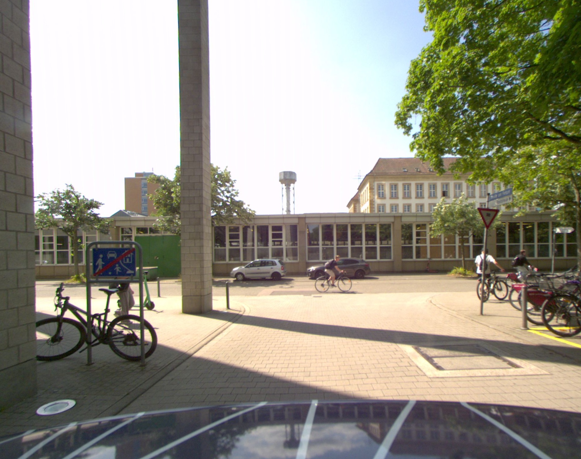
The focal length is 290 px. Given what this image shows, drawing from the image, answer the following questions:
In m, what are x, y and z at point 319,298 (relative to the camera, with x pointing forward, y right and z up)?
(12.48, 1.34, -3.04)

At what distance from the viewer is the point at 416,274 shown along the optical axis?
2252 cm

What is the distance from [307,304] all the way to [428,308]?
423cm

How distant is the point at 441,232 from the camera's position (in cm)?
2274

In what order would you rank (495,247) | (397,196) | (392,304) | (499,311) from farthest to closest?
(397,196) → (495,247) → (392,304) → (499,311)

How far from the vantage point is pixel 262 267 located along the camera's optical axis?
1959 centimetres

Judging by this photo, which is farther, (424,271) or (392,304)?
(424,271)

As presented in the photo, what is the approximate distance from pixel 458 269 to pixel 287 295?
16473 millimetres

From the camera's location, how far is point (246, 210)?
21.7m

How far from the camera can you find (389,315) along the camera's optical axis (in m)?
7.90

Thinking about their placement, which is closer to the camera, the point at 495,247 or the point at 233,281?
the point at 233,281

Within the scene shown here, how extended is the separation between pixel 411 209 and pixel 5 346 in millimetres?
65011

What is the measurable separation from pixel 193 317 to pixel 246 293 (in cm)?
653

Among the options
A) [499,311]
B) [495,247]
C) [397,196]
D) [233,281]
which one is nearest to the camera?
[499,311]

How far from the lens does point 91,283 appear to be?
4.23 meters

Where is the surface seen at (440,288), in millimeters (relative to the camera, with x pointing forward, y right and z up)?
(14393, 7963, -3079)

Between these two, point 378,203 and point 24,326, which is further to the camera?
point 378,203

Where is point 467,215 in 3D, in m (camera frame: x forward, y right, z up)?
(19.17, 12.36, 1.01)

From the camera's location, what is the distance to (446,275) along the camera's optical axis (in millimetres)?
21079

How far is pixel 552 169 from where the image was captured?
9.72m

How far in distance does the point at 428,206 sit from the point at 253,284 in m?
53.6

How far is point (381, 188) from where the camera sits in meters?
62.1

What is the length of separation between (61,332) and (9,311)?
4.18 feet
